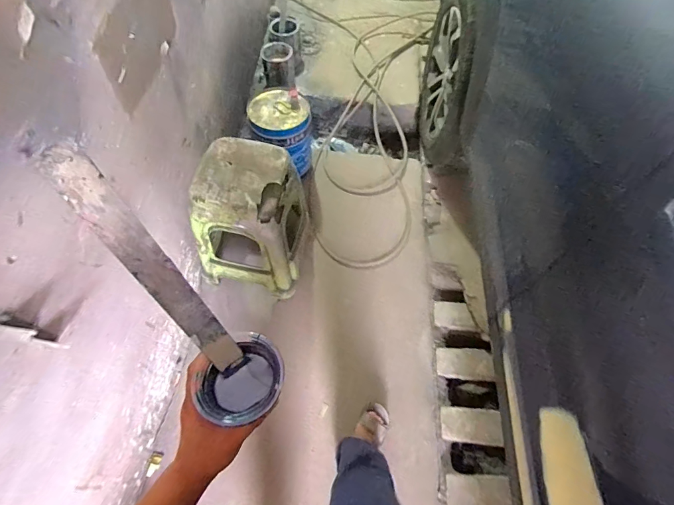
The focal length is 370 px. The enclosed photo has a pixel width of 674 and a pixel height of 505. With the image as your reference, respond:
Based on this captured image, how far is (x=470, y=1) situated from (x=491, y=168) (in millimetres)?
632

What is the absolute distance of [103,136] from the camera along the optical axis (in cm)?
86.7

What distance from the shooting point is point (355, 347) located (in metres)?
1.421

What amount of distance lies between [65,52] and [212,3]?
0.973 metres

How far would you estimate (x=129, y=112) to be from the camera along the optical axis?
1.003 meters

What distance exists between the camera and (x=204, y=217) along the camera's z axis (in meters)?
1.202

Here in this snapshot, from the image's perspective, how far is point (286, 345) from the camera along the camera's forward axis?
143.4 centimetres

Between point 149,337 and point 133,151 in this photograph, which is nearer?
point 133,151

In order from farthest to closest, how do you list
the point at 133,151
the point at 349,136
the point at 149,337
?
1. the point at 349,136
2. the point at 149,337
3. the point at 133,151

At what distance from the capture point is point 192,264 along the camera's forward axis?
1.457m

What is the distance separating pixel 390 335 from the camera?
143.6 cm

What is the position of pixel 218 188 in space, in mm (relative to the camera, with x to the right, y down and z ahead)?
(-372, -201, 1173)

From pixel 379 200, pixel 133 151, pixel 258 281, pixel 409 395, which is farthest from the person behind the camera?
pixel 379 200

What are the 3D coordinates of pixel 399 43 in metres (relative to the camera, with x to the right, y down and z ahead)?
(0.421, -1.404, 2.505)

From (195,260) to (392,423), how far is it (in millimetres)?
950

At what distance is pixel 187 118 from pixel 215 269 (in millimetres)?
565

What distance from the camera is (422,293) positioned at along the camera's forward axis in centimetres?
154.5

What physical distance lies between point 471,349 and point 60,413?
1.318m

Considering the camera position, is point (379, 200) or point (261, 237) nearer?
point (261, 237)

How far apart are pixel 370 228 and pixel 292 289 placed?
506mm

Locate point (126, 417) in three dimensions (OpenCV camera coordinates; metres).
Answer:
(-0.606, 0.476, 1.074)

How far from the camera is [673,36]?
2.099 feet

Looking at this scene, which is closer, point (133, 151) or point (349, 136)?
point (133, 151)
